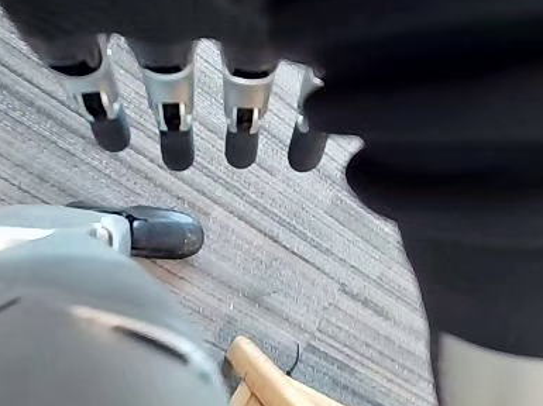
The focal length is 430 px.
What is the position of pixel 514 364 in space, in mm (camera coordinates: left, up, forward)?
(-38, -26, 71)

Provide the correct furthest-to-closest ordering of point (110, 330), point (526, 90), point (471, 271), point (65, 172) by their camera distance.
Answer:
point (65, 172)
point (110, 330)
point (471, 271)
point (526, 90)

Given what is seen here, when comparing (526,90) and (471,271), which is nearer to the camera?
(526,90)

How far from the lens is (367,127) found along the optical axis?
2.39 inches

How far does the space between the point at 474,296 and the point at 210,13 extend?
0.202 feet

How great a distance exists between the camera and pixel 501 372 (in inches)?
2.88

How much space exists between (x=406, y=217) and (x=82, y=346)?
69mm

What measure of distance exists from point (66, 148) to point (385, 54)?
1.743ft

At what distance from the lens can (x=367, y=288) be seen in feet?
2.265

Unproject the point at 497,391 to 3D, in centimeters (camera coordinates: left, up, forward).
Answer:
(-3.8, -3.2, 7.5)

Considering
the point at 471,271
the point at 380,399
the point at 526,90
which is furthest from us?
the point at 380,399

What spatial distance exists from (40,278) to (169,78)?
0.081 metres

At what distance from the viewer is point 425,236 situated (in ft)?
0.221

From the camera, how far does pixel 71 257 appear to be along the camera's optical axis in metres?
0.170

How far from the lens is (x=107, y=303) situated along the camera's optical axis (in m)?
0.109

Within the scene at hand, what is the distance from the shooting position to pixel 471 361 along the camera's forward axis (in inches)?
2.97

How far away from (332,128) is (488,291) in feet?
0.111

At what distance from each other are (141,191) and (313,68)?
517 mm

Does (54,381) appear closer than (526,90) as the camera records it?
No

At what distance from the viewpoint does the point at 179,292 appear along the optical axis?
58.6 cm

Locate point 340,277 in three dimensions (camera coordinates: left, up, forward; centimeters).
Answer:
(-10.6, -11.6, 67.1)

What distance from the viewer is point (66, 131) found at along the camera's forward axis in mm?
508

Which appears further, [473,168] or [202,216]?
[202,216]
